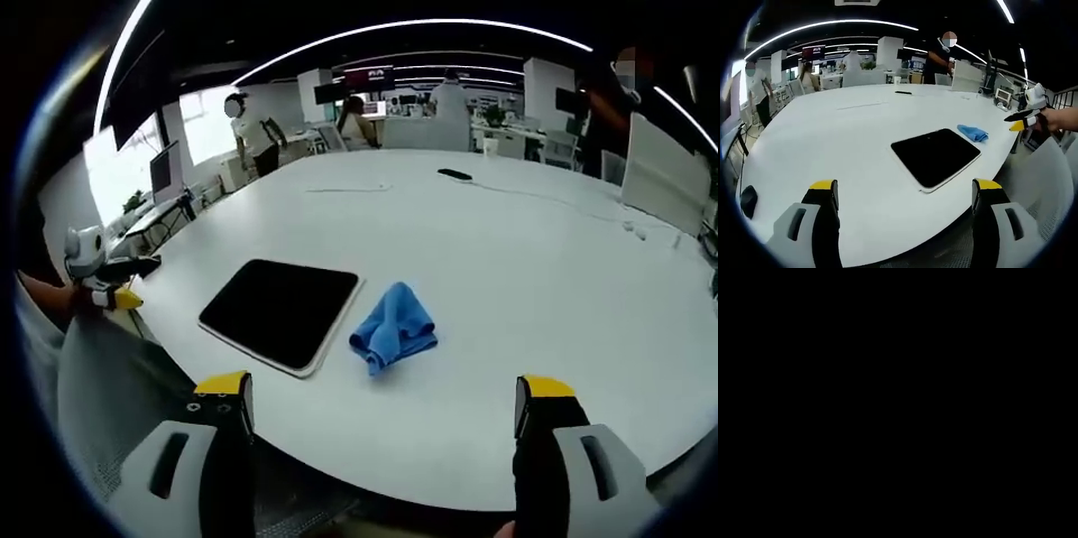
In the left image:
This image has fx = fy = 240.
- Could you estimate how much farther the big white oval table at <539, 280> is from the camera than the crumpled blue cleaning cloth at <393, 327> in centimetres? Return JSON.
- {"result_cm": 4.4}
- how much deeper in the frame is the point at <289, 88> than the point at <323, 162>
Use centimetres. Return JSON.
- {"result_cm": 277.3}
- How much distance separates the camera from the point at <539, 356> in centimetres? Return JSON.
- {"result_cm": 19.1}
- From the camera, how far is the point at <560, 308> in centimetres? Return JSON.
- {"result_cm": 22.8}
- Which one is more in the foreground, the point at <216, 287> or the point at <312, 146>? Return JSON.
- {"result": "point at <216, 287>"}
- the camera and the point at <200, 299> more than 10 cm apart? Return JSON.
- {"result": true}
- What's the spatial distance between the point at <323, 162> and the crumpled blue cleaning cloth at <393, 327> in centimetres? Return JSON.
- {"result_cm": 100.6}
